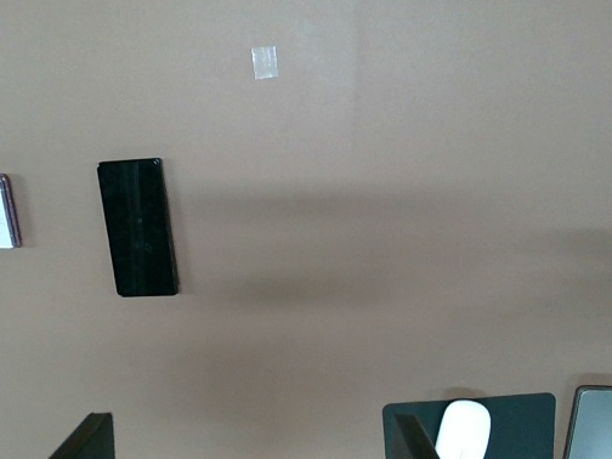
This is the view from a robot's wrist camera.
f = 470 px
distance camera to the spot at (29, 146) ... 50.4 centimeters
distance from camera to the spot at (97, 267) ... 53.7 centimeters
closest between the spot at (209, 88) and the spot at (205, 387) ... the spot at (209, 88)
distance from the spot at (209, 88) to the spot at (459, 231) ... 30.6 centimeters
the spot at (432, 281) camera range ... 53.3 centimeters
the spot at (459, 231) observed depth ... 51.9 centimeters
